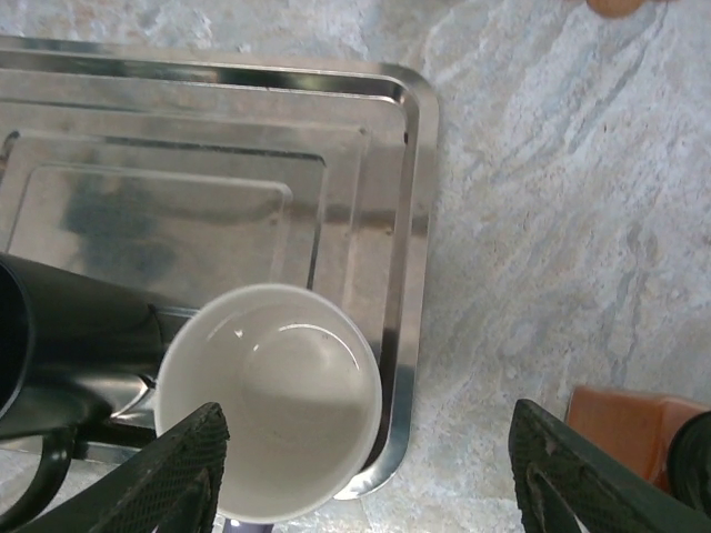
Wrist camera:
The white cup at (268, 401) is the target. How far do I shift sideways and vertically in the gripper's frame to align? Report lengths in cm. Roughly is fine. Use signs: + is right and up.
[-6, -10]
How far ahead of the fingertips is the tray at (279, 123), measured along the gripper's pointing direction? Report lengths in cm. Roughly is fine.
22
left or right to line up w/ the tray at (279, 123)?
left
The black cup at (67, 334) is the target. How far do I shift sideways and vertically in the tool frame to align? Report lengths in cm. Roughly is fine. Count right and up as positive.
[-12, -3]
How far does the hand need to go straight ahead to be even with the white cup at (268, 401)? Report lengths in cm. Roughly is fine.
12
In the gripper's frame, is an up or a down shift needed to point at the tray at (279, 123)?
up
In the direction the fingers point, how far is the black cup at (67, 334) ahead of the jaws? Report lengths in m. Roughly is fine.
0.08
